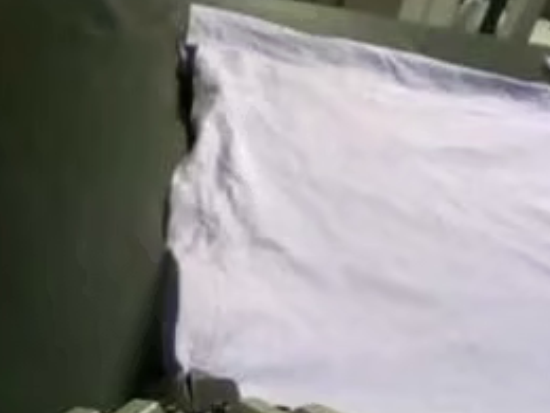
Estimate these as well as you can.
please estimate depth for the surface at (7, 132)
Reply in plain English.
Around 36.1 cm.
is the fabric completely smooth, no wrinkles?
No, it has visible creases, mostly near its left edge.
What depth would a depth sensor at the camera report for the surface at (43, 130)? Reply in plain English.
Somewhere near 37.2 cm.
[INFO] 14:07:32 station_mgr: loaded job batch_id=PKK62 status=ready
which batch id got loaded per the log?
PKK62
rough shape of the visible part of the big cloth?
It's roughly a four-sided sheet with an uneven left edge.
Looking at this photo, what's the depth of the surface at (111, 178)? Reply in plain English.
Close to 34.8 cm.
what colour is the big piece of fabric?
White, slightly lavender
